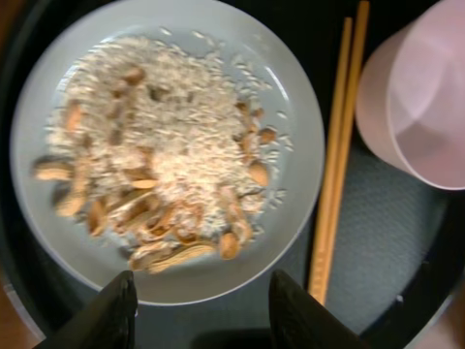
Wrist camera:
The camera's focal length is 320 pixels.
| the round black tray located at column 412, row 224 offset from gripper (L/R) | right: 17.5 centimetres |
| end effector lateral offset to the pale grey plate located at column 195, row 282 | left: 0.6 centimetres |
